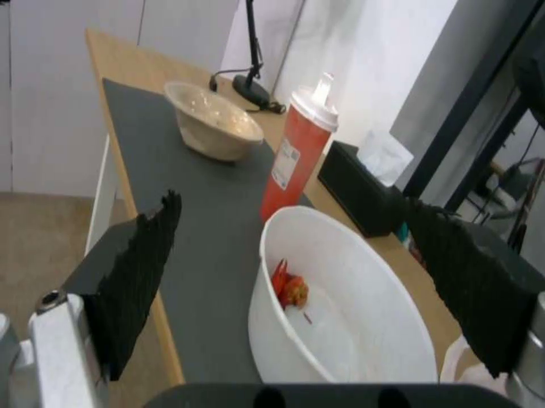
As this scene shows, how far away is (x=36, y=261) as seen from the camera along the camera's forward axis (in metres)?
1.018

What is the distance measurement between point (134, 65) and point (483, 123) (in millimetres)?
1209

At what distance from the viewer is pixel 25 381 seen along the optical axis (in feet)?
0.198

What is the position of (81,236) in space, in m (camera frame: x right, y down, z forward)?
(-0.822, 0.106, 1.171)

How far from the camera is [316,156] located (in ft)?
1.500

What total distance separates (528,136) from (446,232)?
2761mm

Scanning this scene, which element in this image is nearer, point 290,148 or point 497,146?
point 290,148

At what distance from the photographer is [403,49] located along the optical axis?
0.778m

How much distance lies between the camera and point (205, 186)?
50.8cm

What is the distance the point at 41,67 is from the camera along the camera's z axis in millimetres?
1042

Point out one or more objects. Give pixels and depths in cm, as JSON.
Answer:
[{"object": "white bowl", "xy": [334, 318], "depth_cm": 41.6}]

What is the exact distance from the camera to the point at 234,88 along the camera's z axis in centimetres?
97.8

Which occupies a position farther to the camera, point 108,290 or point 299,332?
point 299,332

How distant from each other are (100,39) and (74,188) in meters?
0.829

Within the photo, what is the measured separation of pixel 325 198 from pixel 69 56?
1.087m

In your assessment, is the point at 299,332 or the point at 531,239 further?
the point at 531,239

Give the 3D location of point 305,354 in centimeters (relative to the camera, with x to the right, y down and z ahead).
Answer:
(2.8, 9.8, 23.8)

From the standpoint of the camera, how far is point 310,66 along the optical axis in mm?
1035
